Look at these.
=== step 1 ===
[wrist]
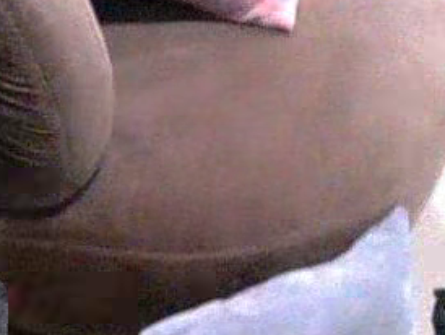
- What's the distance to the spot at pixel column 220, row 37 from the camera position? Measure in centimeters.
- 70.9 centimetres
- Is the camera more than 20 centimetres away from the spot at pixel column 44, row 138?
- yes
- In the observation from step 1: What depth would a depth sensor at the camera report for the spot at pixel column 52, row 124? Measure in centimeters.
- 48.9 centimetres
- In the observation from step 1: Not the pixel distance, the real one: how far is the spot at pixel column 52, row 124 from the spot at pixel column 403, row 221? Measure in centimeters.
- 33.6 centimetres
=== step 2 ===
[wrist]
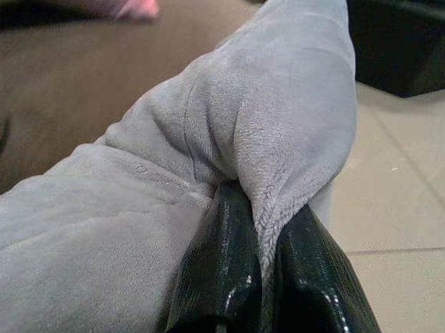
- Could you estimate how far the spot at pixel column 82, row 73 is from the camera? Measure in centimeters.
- 35.0 centimetres
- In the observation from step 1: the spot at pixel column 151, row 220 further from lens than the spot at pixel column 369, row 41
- no
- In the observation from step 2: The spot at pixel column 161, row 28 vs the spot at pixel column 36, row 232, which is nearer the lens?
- the spot at pixel column 36, row 232
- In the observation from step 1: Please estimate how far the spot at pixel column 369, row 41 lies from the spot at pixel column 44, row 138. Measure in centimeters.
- 38.4 centimetres
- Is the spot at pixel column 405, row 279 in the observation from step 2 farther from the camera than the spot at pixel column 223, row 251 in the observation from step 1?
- yes
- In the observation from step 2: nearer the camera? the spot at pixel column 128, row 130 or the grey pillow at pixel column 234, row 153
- the grey pillow at pixel column 234, row 153
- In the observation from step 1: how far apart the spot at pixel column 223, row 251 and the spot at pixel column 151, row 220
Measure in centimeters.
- 6.7 centimetres
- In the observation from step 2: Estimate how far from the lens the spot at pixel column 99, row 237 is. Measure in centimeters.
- 9.2 centimetres
